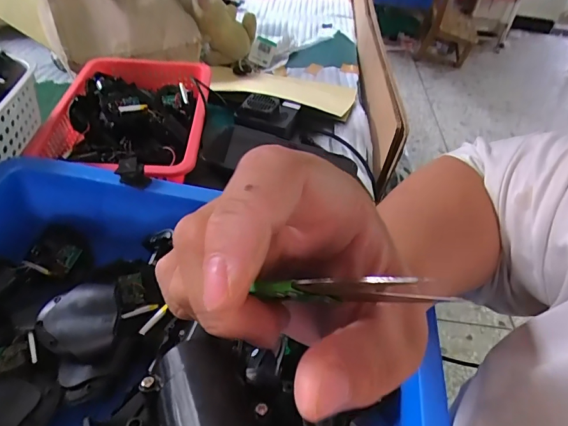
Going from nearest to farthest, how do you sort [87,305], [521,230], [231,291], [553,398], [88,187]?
1. [231,291]
2. [553,398]
3. [521,230]
4. [87,305]
5. [88,187]

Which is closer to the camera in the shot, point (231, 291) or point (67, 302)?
point (231, 291)

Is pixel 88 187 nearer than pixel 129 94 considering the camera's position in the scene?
Yes

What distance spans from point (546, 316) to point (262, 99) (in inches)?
16.96

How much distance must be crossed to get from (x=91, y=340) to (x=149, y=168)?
0.177 metres

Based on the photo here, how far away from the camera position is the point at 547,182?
25.4 centimetres

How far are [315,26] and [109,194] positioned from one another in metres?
0.698

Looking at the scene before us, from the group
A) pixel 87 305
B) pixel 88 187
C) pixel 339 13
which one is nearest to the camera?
pixel 87 305

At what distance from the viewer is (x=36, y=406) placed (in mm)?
269

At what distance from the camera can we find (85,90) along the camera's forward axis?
0.510m

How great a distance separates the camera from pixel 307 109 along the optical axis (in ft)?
1.906

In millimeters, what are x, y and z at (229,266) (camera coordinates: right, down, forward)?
(-12, 12, 93)

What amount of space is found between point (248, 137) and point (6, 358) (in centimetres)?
33.1

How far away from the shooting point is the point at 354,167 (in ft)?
1.610

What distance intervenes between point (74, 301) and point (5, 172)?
0.475 feet

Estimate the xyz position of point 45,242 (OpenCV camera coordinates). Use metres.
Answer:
(-0.216, 0.027, 0.373)

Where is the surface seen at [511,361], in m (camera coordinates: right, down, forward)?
(0.133, 0.087, 0.241)

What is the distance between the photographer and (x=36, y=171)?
360mm

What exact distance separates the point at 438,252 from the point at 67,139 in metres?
0.422

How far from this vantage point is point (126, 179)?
352 mm

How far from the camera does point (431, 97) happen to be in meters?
2.603

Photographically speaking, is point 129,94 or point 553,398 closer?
point 553,398

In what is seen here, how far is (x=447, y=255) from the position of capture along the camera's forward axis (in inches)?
10.15
